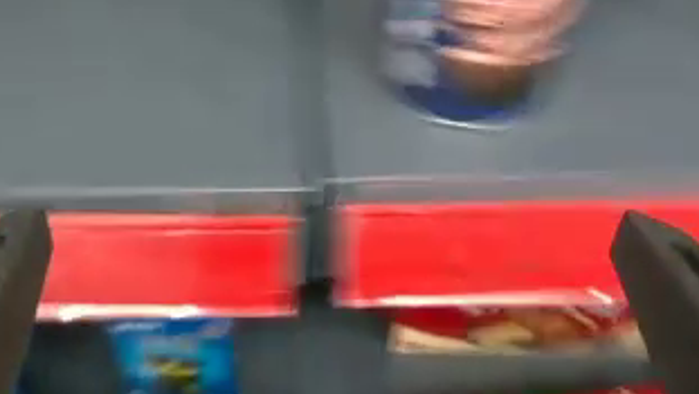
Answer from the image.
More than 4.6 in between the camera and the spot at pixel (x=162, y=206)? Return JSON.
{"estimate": true}
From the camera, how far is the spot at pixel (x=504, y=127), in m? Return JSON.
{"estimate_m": 0.281}
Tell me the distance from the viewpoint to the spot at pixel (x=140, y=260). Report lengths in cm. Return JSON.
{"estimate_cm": 25.8}
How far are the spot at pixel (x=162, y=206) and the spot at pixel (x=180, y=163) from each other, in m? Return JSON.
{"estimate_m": 0.019}
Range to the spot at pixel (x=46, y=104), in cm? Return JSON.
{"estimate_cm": 28.4}
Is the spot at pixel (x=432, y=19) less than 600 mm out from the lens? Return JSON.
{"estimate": true}
